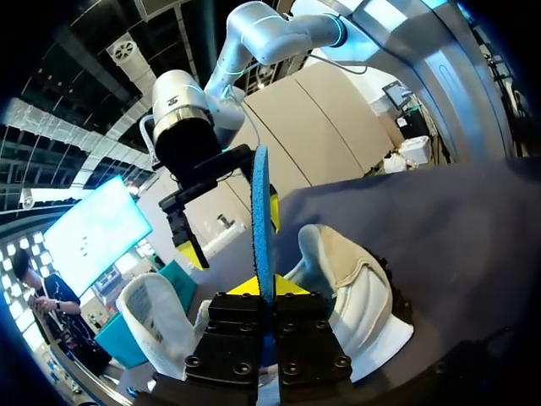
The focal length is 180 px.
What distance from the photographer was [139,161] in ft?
17.010

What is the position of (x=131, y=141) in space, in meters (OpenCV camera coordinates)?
(-4.513, -2.152, 4.287)

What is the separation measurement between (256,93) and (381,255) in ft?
7.715

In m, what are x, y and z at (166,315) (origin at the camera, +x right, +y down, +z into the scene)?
(-0.081, 0.085, 0.104)

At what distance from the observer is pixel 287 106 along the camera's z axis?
2.043m

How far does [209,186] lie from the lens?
21.5 cm

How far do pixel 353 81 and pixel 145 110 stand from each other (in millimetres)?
5129

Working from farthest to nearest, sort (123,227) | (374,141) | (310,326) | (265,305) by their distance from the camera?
(374,141) > (123,227) > (265,305) > (310,326)

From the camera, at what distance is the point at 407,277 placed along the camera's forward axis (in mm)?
135

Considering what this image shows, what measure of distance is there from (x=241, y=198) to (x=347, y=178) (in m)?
1.456

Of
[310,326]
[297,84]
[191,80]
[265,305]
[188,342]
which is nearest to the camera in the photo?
[310,326]

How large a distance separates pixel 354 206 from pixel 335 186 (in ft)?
0.736

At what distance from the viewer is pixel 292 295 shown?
86 mm

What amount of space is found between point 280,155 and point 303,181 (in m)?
0.438

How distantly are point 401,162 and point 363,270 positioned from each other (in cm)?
229.8

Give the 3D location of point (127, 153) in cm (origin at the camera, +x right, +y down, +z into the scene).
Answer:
(-471.2, -178.6, 436.1)

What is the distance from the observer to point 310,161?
2.184 metres

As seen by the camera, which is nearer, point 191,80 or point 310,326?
point 310,326

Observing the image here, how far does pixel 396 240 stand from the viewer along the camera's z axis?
0.619 ft

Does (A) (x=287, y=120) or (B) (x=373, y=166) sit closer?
(A) (x=287, y=120)

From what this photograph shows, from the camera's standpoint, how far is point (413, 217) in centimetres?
19.1

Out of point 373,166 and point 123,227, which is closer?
point 123,227

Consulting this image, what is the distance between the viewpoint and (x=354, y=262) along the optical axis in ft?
0.295
